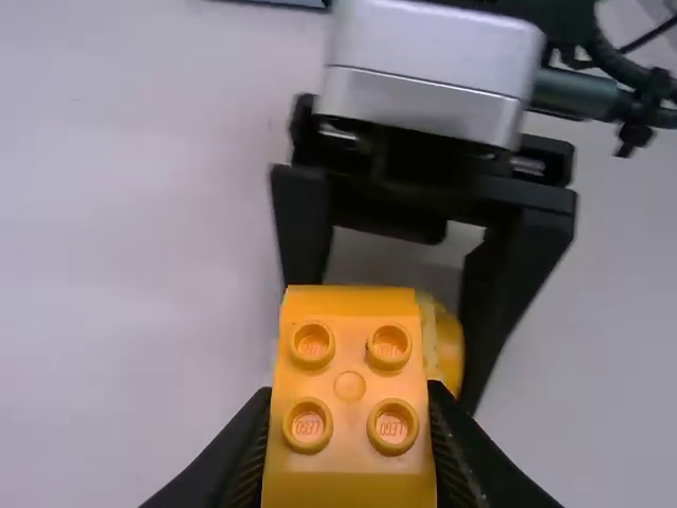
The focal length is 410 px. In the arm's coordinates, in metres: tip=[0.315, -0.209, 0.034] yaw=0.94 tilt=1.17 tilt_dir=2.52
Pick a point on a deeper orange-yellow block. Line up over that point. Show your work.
Deeper orange-yellow block: pixel (349, 467)
Where the gripper would land: (349, 407)
Error right in the image ≈ 0.000 m
Error up in the image ≈ -0.015 m
Image right, in the arm's axes = (cos(yaw), sin(yaw)) = (cos(0.94), sin(0.94)) = (0.590, 0.808)
Image up, in the arm's axes = (-sin(yaw), cos(yaw)) = (-0.808, 0.590)
Move = error right * image right + error up * image up = 0.000 * (0.590, 0.808) + (-0.015) * (-0.808, 0.590) = (0.012, -0.009) m
Target = tip + move = (0.315, -0.209) + (0.012, -0.009) = (0.327, -0.218) m
Distance to move = sqrt(0.012^2 + (-0.009)^2) = 0.015 m
Lined up before moving (within 0.02 m)? 0.015 < 0.02, so yes
